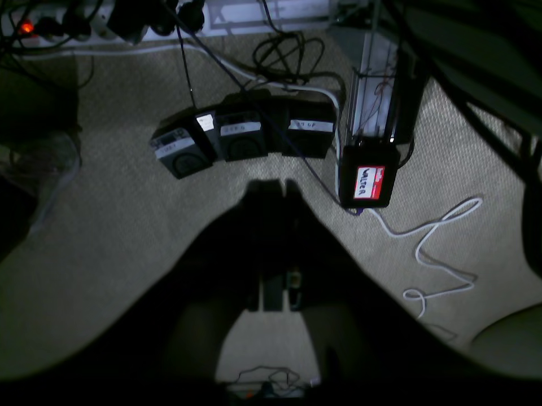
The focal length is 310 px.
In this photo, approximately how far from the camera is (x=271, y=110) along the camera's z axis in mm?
604

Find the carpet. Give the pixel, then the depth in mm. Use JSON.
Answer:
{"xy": [127, 225], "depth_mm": 839}

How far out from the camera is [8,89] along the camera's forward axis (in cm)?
63.0

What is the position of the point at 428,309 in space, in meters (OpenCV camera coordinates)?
(0.541, 0.367, 1.048)

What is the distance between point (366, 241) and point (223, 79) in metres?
0.564

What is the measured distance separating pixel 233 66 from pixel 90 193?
19.37 inches

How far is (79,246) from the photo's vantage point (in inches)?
34.84

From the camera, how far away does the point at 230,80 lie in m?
0.611

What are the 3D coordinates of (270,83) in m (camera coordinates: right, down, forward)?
(-0.001, -0.235, 0.604)

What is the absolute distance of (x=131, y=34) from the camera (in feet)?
1.441

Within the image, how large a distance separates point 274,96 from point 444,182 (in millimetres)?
471

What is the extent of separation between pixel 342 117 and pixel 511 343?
3.119ft

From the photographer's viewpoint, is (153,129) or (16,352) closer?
(153,129)

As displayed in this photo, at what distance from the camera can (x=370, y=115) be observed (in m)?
0.562

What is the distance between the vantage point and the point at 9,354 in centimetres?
123.4

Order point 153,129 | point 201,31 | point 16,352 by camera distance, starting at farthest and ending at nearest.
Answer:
point 16,352, point 153,129, point 201,31

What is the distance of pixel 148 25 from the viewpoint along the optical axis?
0.444 meters

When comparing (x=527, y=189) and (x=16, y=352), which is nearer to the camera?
(x=527, y=189)
